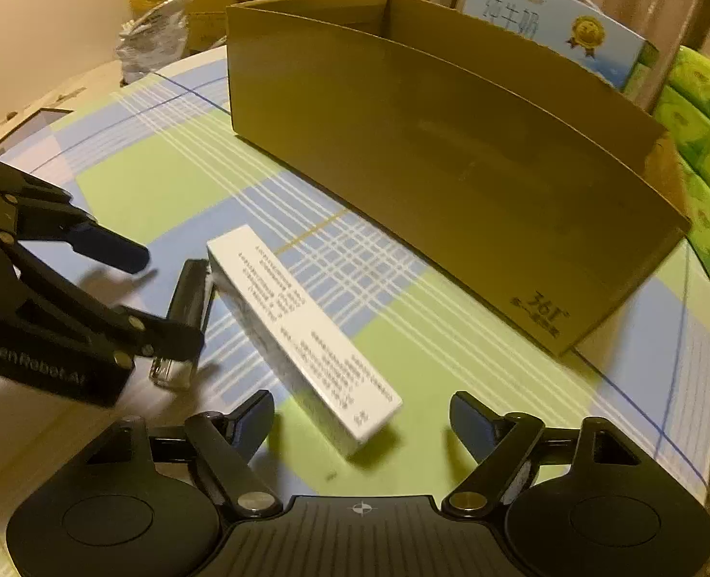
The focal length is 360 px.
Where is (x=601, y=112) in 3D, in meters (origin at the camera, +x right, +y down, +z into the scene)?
(0.224, -0.167, 0.247)

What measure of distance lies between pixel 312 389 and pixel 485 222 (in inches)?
4.90

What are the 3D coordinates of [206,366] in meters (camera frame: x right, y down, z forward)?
(-0.076, 0.039, 0.170)

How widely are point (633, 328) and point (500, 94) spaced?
8.62 inches

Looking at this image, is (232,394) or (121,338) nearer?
(121,338)

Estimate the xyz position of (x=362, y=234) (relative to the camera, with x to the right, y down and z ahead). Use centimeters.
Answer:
(0.5, -3.7, 24.4)

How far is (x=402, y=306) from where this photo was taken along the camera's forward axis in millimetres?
212

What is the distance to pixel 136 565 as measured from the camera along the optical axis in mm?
33

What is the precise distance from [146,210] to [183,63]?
13.42 inches

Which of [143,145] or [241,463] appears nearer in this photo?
[241,463]

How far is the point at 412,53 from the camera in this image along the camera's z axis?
148 mm

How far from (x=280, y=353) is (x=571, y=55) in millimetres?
485

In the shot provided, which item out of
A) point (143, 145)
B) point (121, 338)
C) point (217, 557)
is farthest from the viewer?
point (143, 145)

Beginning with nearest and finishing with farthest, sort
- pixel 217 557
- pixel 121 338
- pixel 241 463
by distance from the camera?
pixel 217 557
pixel 241 463
pixel 121 338

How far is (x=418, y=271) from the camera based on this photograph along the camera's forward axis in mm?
230

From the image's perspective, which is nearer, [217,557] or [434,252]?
[217,557]

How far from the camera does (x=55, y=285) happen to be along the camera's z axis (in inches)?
3.39

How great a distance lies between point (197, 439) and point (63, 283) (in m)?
0.070

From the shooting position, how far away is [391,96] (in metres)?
0.174

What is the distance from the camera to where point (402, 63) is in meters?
0.155

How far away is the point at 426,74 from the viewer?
151 mm

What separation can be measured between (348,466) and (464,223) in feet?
0.464

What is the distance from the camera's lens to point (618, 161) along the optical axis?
0.374 ft
